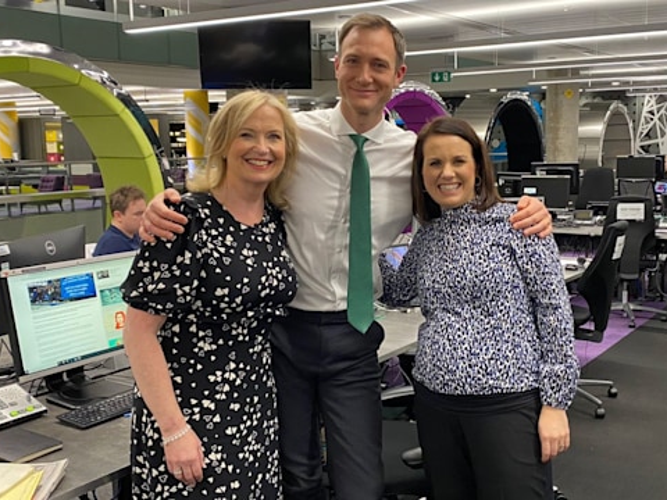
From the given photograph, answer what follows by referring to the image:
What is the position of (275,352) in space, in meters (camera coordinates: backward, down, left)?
(-2.04, 0.28, 0.16)

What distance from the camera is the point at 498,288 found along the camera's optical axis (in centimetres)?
193

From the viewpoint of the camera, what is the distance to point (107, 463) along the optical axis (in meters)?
2.07

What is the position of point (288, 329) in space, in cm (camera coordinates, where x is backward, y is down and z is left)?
(-205, 22, 12)

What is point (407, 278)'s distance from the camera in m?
2.22

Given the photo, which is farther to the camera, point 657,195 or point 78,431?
point 657,195

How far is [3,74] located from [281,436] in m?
3.11

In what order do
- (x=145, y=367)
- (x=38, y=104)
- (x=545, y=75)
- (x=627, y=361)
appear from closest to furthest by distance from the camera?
(x=145, y=367), (x=627, y=361), (x=545, y=75), (x=38, y=104)

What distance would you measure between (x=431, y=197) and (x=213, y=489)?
3.17 feet

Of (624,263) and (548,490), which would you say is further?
(624,263)

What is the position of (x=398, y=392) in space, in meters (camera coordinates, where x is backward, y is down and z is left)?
(-2.85, 0.55, -0.25)

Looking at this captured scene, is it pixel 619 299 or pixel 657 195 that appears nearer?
pixel 619 299

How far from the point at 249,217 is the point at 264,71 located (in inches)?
297

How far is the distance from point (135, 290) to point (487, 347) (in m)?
0.90

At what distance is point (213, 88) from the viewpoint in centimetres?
933

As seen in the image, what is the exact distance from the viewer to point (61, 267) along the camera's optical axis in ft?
8.25

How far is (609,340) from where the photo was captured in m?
6.34

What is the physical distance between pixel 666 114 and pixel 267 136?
21229 mm

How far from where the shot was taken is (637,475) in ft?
12.2

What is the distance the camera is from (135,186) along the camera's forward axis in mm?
4546

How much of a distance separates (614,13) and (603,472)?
7975mm

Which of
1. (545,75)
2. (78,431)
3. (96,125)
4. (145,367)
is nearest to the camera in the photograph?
(145,367)

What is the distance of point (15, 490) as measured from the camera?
1810 millimetres
